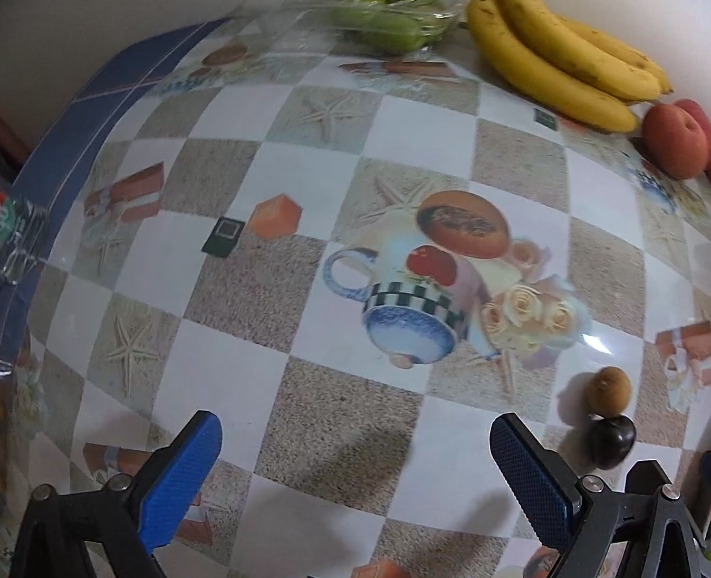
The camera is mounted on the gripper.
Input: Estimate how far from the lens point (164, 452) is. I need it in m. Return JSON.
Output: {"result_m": 0.075}
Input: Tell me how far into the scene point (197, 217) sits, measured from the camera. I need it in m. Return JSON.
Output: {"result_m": 0.183}
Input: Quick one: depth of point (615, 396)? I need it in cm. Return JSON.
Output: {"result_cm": 11.4}
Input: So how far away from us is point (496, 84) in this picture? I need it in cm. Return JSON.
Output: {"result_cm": 21.3}
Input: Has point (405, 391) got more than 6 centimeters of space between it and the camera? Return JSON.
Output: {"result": true}
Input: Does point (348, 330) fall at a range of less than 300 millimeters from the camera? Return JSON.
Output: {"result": true}
